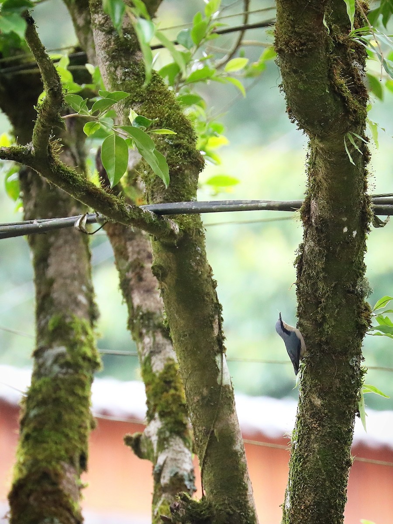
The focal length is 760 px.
Question: Depth to the nuthatch seen at (x=291, y=341), please.
Answer: 1.53 m

Question: Tell which is farther away: the spot at pixel (x=314, y=317) or the green leaf seen at (x=144, y=45).
Answer: the spot at pixel (x=314, y=317)

Question: Find the distance between the spot at pixel (x=204, y=346) and the camera.
Answer: 1.66 m

Question: Work out how far the spot at pixel (x=339, y=48) is from the camera's viewpoint.
Answer: 1.40 m

